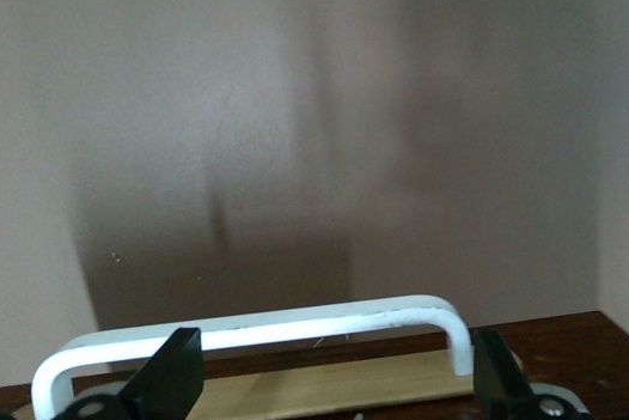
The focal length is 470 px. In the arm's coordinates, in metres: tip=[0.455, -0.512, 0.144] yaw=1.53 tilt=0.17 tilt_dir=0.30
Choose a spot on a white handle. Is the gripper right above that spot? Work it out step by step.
White handle: at (52, 393)
Going straight down, the gripper lands at: (339, 316)
Offset right in the image ≈ -0.111 m
Offset up in the image ≈ -0.024 m
Image right, in the arm's axes = (cos(yaw), sin(yaw)) = (cos(1.53), sin(1.53)) = (0.041, 0.999)
Image up, in the arm's axes = (-sin(yaw), cos(yaw)) = (-0.999, 0.041)
Move = offset right × image right + offset up × image up = -0.111 × (0.041, 0.999) + (-0.024) × (-0.999, 0.041) = (0.019, -0.112) m
New position = tip + move = (0.455, -0.512) + (0.019, -0.112) = (0.474, -0.624) m
Length of the move = √(0.019² + (-0.112)²) = 0.114 m
Lined up (within 0.02 m)? 0.114 ≥ 0.02, so no
